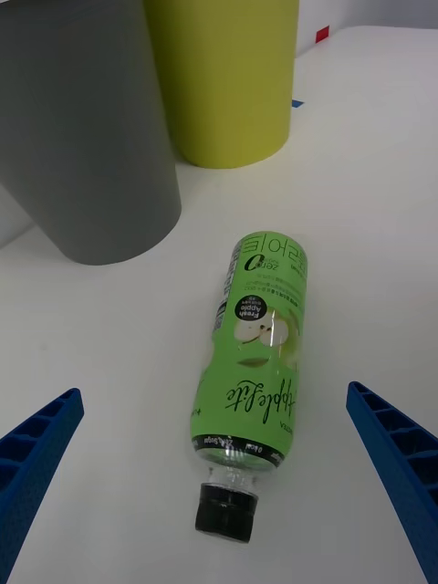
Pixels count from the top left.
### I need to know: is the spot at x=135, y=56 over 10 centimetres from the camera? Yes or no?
yes

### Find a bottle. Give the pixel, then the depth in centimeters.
x=255, y=357, 22 centimetres

